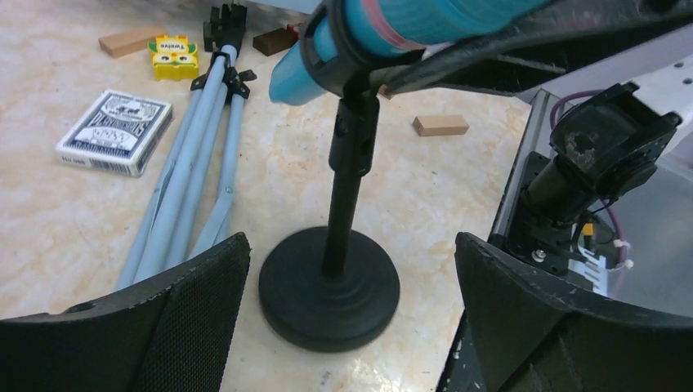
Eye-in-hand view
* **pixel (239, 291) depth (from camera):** 5.3 inches
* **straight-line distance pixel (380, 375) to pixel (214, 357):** 7.4 inches
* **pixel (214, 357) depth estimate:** 4.3 inches
